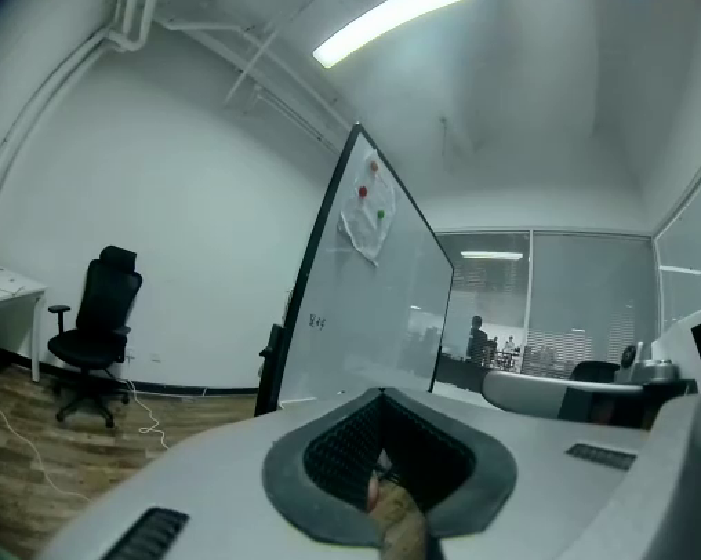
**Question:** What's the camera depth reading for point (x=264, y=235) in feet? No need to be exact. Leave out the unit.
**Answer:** 7

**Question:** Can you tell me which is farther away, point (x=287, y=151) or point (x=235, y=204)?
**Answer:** point (x=287, y=151)

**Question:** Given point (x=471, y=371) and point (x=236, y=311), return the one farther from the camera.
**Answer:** point (x=236, y=311)

